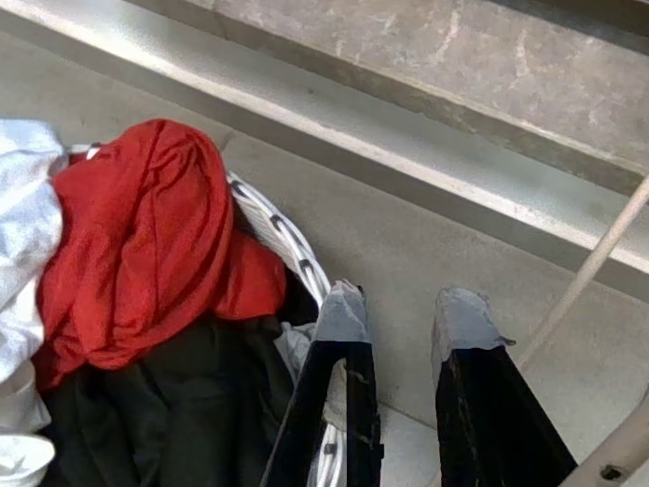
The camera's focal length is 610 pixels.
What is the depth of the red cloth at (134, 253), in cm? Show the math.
True span ≈ 12.9 cm
Edges: (98, 151), (166, 340)
Span in pixels = sqrt((166 - 98)^2 + (340 - 151)^2) = 201 px
Distance = focal length * true span / span in pixels = 610 * 12.9 / 201 = 39.1 cm
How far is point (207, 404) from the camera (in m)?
0.388
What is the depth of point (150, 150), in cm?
37.5
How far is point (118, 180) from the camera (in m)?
0.370
